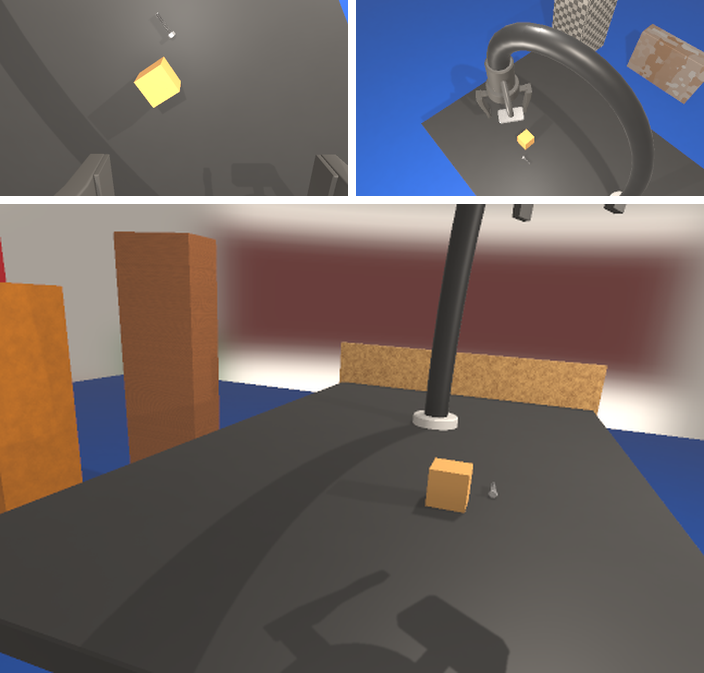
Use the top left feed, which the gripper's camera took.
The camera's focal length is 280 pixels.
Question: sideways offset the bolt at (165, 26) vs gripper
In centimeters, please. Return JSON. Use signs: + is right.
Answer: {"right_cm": -4.2}

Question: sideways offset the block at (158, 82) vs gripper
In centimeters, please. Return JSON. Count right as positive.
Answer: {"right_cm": -5.2}

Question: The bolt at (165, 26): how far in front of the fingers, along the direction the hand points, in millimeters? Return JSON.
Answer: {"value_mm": 318}

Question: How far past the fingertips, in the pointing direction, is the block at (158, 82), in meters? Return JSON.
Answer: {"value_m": 0.282}

